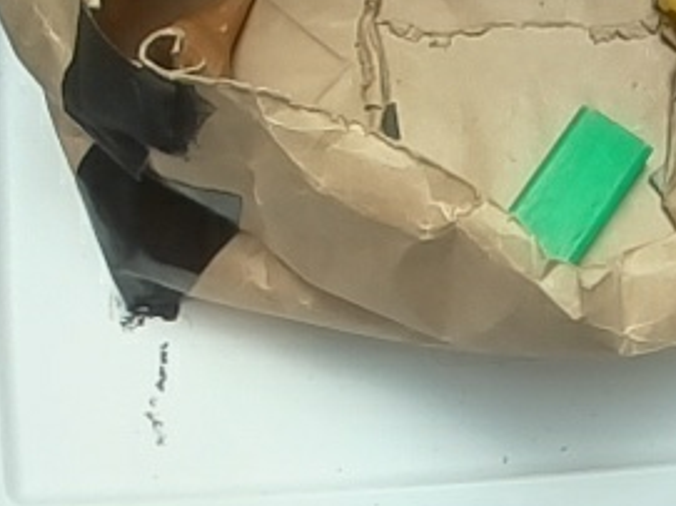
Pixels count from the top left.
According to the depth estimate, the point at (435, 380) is 0.30 m from the camera.
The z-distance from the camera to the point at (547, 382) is 0.29 m.
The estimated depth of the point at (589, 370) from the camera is 0.29 m.
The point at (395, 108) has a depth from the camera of 0.31 m.
